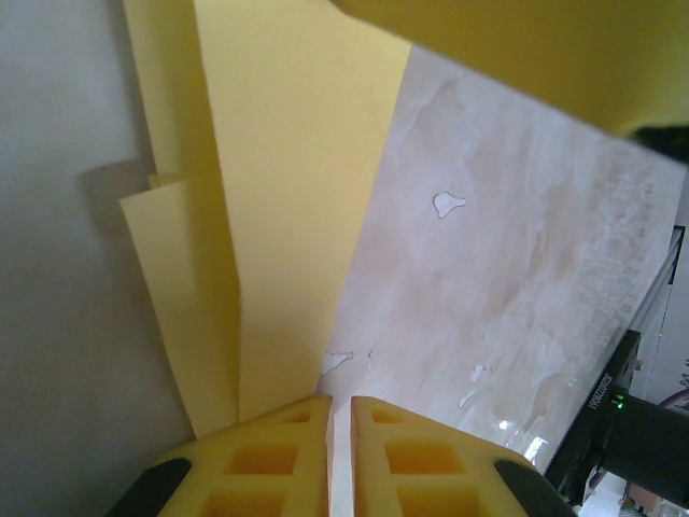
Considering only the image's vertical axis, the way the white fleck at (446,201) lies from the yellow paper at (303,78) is down.
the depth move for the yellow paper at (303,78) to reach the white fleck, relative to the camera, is farther
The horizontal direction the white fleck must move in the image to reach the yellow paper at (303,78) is left.
